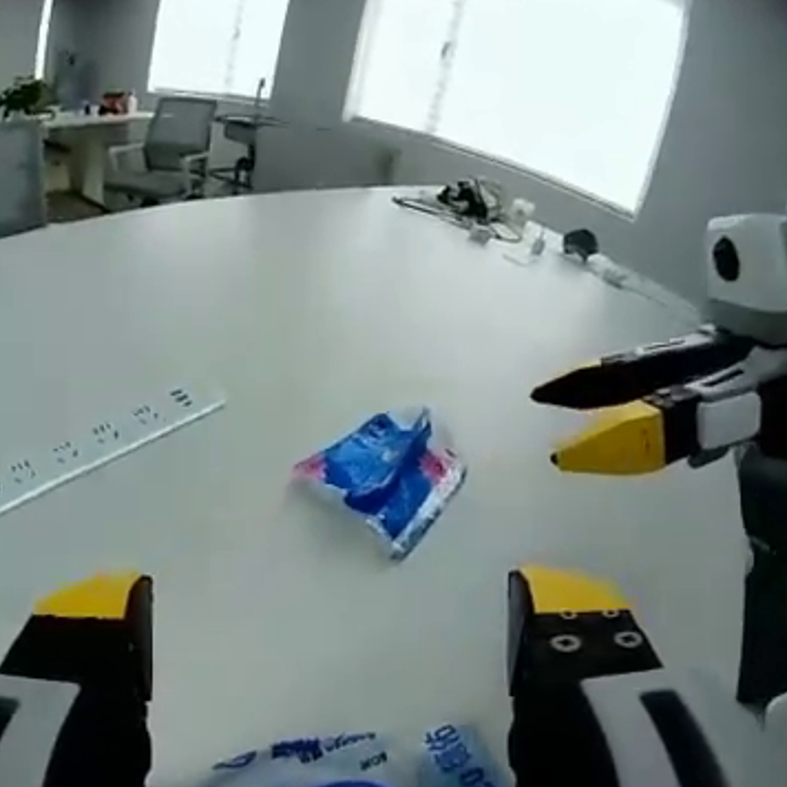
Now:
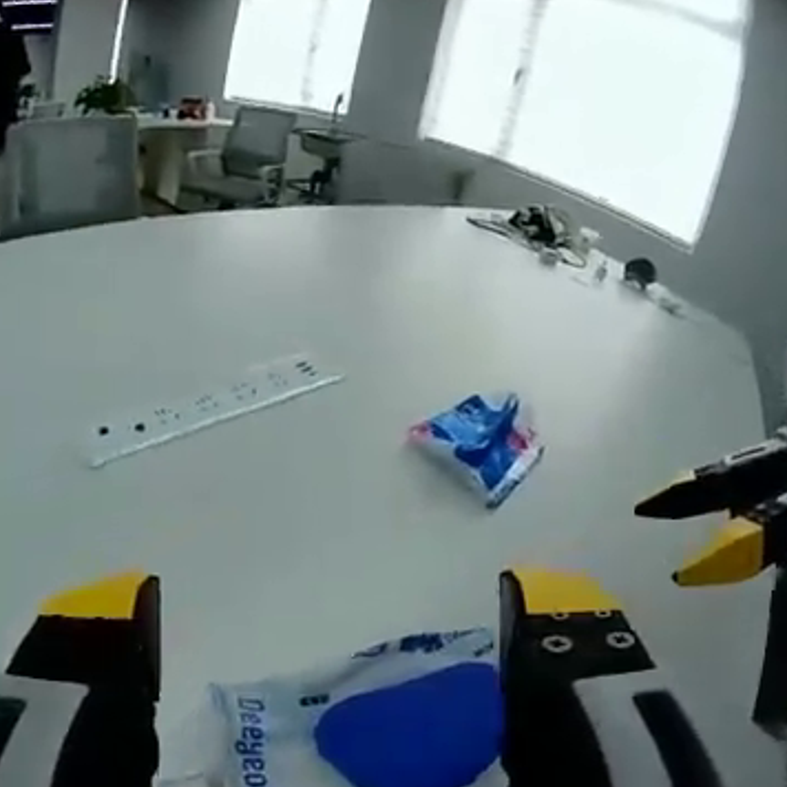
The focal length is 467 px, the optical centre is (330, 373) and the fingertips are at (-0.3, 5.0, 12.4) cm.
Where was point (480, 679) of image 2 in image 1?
out of view
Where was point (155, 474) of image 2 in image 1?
[14, 540]
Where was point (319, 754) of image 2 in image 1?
out of view
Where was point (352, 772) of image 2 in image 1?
out of view
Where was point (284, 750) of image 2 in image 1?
out of view
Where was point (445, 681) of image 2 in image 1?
out of view
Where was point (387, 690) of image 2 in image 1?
out of view
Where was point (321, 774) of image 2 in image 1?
out of view
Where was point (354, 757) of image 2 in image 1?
out of view
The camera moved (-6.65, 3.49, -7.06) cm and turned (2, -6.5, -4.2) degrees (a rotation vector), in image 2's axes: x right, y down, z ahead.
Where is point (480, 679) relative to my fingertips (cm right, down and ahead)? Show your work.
In image 1: out of view, so can't triangulate
Estimated depth ≈ 21.0 cm
Right of the camera ≈ 8.4 cm
Down from the camera ≈ 17.1 cm
Offset = (right, down, depth) - fingertips = (8.4, 17.1, 21.0) - (-0.3, 5.0, 12.4) = (8.7, 12.1, 8.6) cm
Would the fingertips close on that exact spot? no
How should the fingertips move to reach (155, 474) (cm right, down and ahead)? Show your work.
In image 1: (14, 540)
Lens distortion: too large to triangulate
Estimated depth ≈ 34.9 cm
Right of the camera ≈ -14.0 cm
Down from the camera ≈ 8.0 cm
Offset = (right, down, depth) - fingertips = (-14.0, 8.0, 34.9) - (-0.3, 5.0, 12.4) = (-13.7, 3.0, 22.5) cm
Would the fingertips close on that exact spot? no
